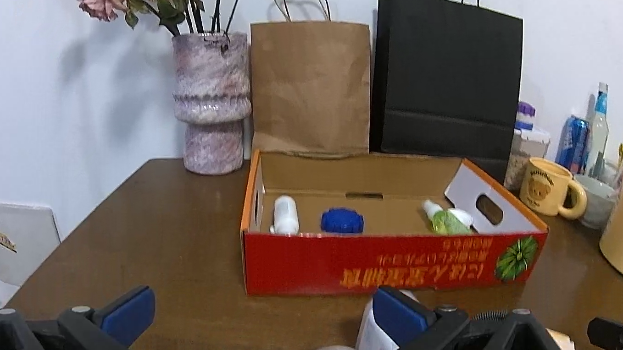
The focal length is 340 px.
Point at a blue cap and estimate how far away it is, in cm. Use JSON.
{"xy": [342, 221], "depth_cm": 40.7}
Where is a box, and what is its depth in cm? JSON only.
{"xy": [391, 265], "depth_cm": 29.2}
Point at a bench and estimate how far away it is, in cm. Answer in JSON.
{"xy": [175, 247], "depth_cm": 38.7}
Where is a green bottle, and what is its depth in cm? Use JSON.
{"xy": [446, 221], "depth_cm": 38.4}
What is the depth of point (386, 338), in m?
0.190
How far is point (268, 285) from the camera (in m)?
0.307
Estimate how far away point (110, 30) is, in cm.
59.0
